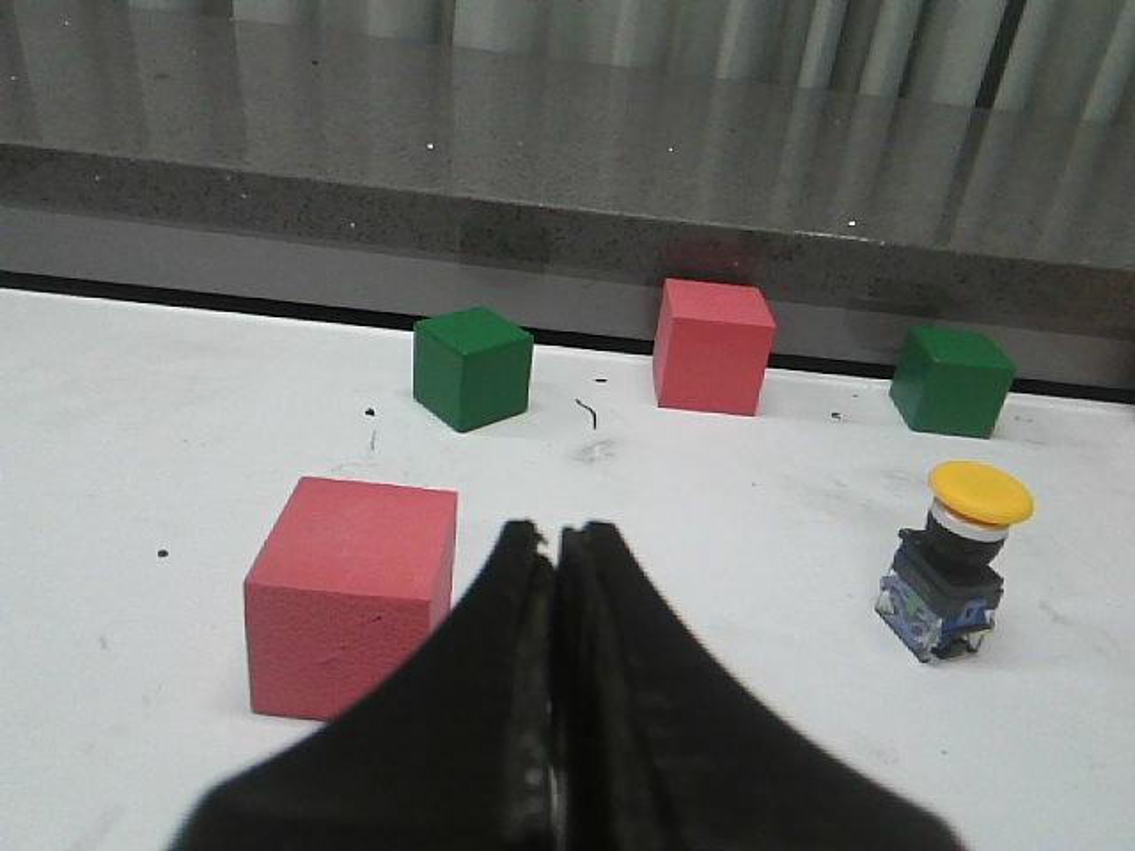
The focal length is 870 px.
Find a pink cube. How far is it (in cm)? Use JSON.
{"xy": [715, 327], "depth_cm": 49.5}
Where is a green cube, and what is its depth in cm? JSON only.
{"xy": [470, 353], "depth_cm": 45.4}
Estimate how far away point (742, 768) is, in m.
0.065
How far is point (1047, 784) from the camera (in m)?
0.309
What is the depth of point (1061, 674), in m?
0.358
